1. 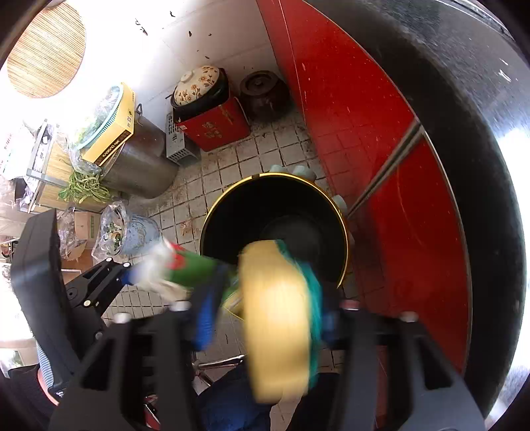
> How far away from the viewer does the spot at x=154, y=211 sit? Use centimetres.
~101.0 centimeters.
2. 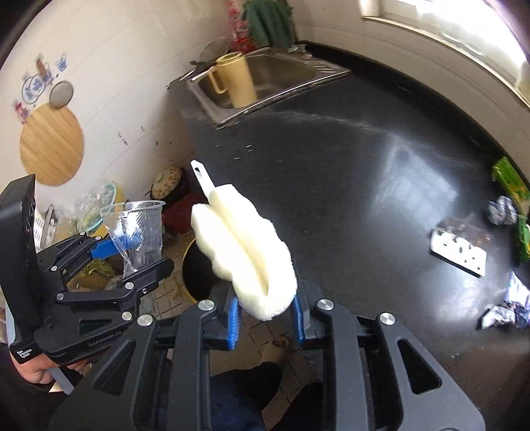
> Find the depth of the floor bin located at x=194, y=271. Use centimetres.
~62.1 centimeters.
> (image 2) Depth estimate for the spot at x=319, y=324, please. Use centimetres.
~6.9 centimeters.
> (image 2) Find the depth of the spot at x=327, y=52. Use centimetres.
~49.8 centimeters.
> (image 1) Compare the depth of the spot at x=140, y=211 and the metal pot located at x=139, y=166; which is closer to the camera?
The metal pot located at x=139, y=166.
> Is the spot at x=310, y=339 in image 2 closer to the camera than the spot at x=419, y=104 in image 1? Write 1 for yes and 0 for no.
1
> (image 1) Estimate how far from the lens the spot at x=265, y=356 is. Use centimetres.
~7.3 centimeters.
